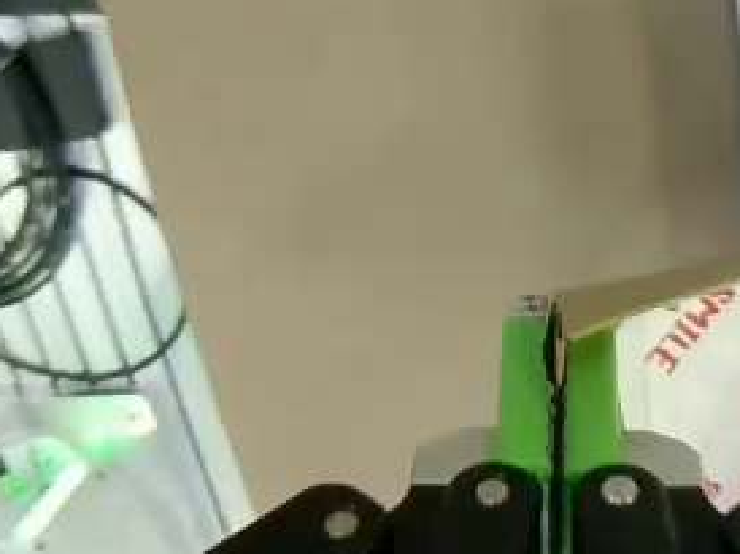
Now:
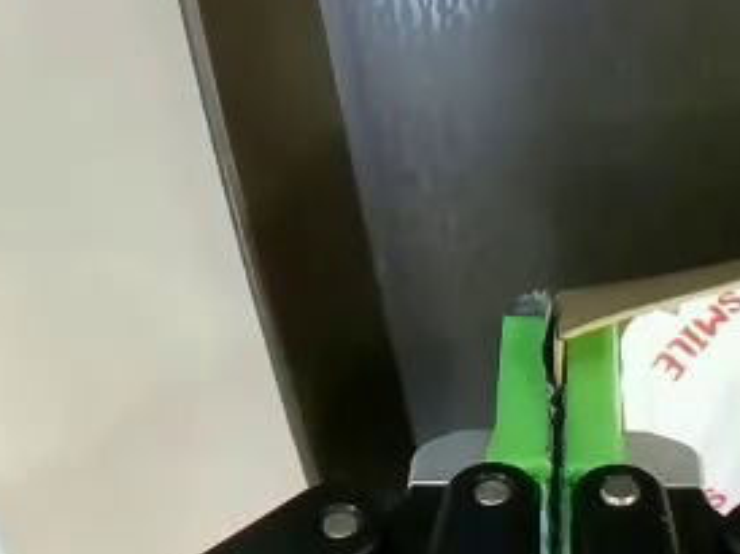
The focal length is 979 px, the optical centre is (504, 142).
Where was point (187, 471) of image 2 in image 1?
hidden
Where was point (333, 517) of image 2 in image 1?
on the gripper
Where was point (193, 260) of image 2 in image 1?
[636, 182]
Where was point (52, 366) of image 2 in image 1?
[405, 325]
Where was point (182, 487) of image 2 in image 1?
hidden
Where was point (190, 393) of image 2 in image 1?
hidden
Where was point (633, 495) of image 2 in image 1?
on the gripper
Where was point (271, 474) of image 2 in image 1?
hidden
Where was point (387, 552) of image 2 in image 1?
on the gripper
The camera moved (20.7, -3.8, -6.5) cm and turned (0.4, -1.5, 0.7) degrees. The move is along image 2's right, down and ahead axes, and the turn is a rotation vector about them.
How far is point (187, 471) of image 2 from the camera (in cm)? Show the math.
Same point in image 1: hidden, so can't triangulate
Depth ≈ 48.3 cm
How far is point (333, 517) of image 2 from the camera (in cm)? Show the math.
Same point in image 1: it moves with the camera, so can't triangulate
Depth ≈ 10.1 cm
